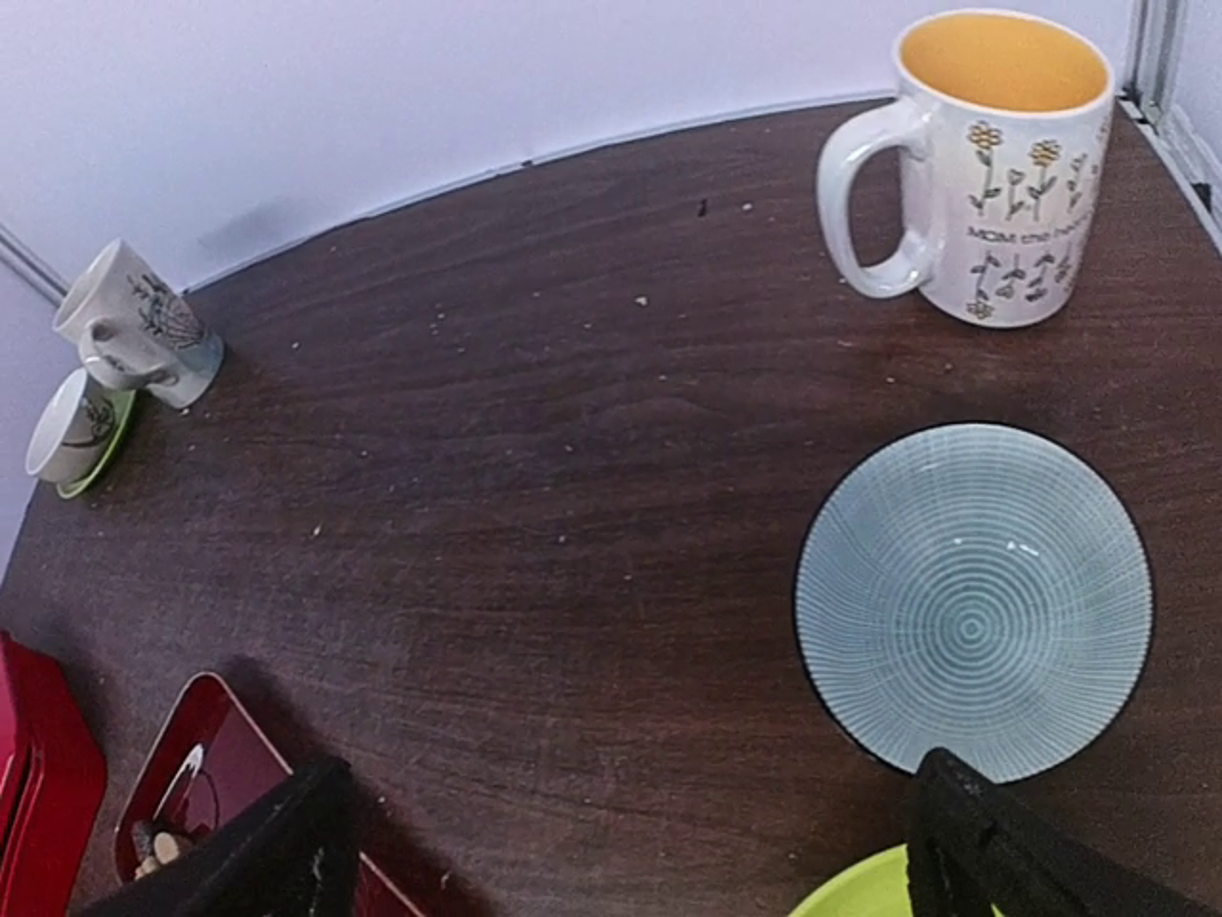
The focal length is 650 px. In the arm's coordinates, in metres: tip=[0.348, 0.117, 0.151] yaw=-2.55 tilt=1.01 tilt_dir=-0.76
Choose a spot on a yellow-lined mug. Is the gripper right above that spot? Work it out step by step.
Yellow-lined mug: at (999, 119)
Going straight down, the gripper lands at: (765, 804)
Offset right in the image: about 0.124 m
Offset up in the image: about 0.177 m
Image right, in the arm's axes = (cos(yaw), sin(yaw)) = (cos(-2.55), sin(-2.55)) = (-0.830, -0.558)
Image up, in the arm's axes = (-sin(yaw), cos(yaw)) = (0.558, -0.830)
Move = offset right * image right + offset up * image up = 0.124 * (-0.830, -0.558) + 0.177 * (0.558, -0.830) = (-0.004, -0.216) m
Goal = tip + move = (0.348, 0.117) + (-0.004, -0.216) = (0.344, -0.099) m
Length of the move = sqrt((-0.004)^2 + (-0.216)^2) = 0.216 m
Lined up (within 0.02 m)? 0.216 >= 0.02, so no
